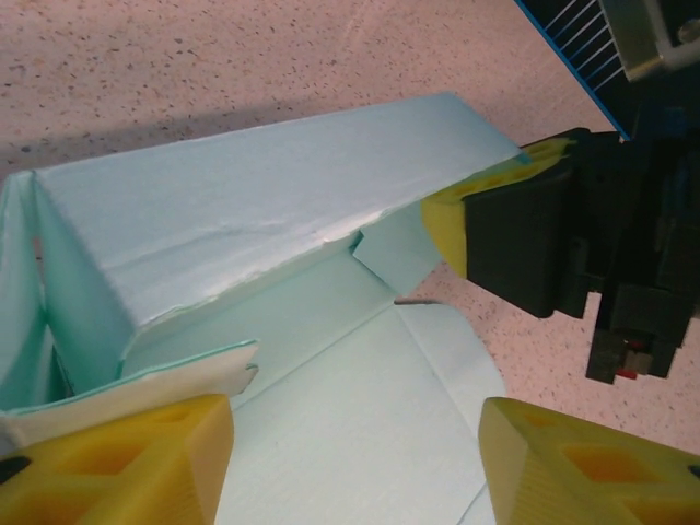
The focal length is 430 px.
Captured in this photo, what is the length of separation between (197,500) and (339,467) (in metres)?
0.119

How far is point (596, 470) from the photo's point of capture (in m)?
0.070

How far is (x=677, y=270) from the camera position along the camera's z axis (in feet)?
0.358

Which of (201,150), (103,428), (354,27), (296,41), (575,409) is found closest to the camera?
(103,428)

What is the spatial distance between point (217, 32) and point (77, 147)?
12.3 cm

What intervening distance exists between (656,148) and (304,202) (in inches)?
4.61

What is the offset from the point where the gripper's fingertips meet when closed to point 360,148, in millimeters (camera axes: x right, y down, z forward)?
(2, -67, 30)

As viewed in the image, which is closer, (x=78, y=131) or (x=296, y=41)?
(x=78, y=131)

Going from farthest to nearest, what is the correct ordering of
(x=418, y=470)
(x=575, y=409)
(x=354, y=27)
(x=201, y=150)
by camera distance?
1. (x=354, y=27)
2. (x=575, y=409)
3. (x=418, y=470)
4. (x=201, y=150)

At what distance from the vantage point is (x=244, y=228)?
0.091 meters

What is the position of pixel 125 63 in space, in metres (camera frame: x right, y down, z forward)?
(-0.116, -0.102, 0.218)

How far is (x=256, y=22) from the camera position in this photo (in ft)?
0.931

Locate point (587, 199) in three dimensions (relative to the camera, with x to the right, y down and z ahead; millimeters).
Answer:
(78, -20, 139)

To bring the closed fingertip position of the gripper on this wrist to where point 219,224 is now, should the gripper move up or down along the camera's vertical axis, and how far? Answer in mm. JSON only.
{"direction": "up", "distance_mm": 42}

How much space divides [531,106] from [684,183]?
365mm

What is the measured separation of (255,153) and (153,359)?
0.334ft

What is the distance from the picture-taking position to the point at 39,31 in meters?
0.202

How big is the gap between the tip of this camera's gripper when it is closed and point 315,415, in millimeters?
102

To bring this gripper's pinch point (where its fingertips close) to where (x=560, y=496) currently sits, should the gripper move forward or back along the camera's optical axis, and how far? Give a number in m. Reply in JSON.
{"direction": "back", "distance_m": 0.034}

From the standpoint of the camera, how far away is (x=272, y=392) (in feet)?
0.602

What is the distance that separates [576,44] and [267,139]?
63.0 centimetres

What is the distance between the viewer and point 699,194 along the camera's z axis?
0.357 ft

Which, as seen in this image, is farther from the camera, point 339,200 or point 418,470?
point 418,470

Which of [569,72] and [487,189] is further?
[569,72]

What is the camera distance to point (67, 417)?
0.216 ft

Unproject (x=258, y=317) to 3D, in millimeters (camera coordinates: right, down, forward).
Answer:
(-42, 26, 195)

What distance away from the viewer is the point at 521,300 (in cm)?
16.6
